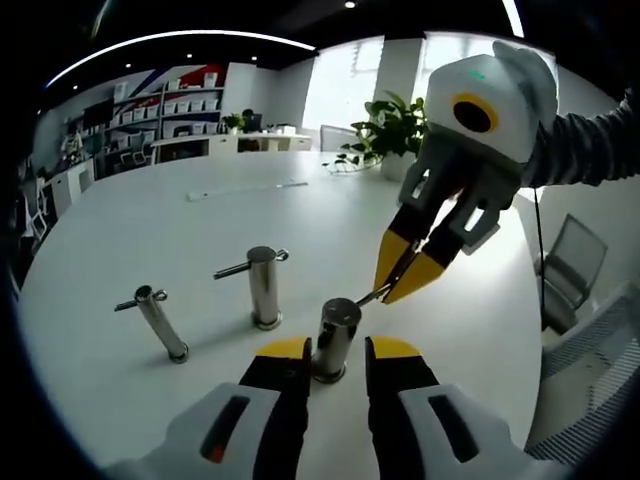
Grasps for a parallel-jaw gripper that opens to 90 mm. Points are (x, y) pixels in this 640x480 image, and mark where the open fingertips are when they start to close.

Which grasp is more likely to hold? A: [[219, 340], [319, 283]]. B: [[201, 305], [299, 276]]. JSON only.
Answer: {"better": "B", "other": "slips"}

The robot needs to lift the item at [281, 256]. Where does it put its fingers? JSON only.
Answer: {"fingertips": [[241, 280], [286, 298]]}

